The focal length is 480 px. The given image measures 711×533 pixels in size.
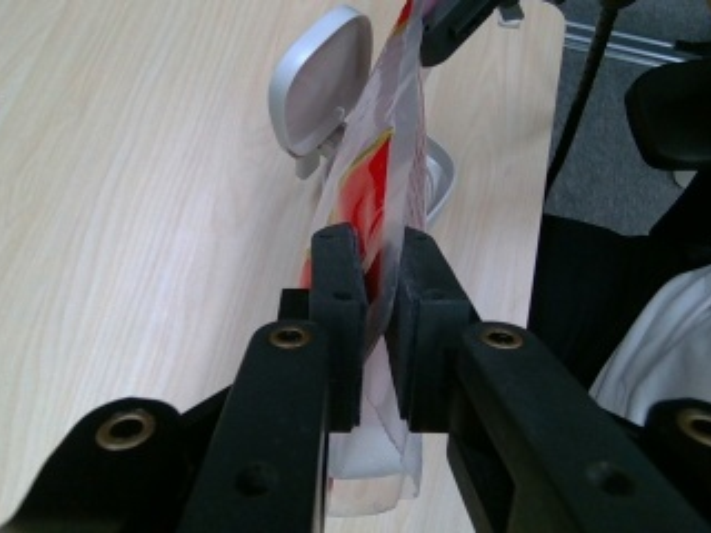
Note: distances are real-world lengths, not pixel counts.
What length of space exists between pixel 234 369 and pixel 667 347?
0.35 m

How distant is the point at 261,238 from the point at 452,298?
0.32 metres

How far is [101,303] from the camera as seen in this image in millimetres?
372

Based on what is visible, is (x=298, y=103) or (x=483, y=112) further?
(x=483, y=112)

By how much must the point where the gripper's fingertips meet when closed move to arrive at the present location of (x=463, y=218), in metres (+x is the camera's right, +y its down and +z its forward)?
(0.084, -0.047, 0.291)

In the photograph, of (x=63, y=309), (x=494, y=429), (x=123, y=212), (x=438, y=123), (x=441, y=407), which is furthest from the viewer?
(x=438, y=123)

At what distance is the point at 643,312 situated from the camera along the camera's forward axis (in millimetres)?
439

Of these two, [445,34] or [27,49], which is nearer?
[445,34]

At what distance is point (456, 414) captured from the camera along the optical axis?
0.273ft

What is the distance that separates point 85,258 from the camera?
15.03 inches

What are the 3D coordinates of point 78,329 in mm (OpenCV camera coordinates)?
(-215, 49, 365)

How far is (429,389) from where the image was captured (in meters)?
0.09

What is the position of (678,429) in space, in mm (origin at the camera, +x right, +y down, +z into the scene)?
(40, 20, 62)

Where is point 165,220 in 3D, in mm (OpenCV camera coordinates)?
(-158, -38, 394)

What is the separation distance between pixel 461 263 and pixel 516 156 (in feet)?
0.37

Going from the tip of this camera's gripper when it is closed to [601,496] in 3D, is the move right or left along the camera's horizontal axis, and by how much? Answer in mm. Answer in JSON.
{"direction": "right", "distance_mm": 19}

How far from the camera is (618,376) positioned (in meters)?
0.42

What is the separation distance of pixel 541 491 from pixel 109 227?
0.41 meters

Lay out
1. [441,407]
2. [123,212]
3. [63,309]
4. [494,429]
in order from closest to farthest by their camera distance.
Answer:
[494,429] < [441,407] < [63,309] < [123,212]

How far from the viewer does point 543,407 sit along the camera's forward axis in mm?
62

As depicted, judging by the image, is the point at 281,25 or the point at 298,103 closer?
the point at 298,103

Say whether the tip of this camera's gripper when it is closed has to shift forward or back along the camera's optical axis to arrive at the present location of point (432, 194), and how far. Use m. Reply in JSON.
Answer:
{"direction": "forward", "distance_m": 0.200}

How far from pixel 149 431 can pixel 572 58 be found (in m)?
1.38

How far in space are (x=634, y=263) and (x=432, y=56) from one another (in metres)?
0.32

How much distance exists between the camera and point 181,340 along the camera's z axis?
14.40 inches

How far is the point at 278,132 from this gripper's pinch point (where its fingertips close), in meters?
0.17

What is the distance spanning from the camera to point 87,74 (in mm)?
434
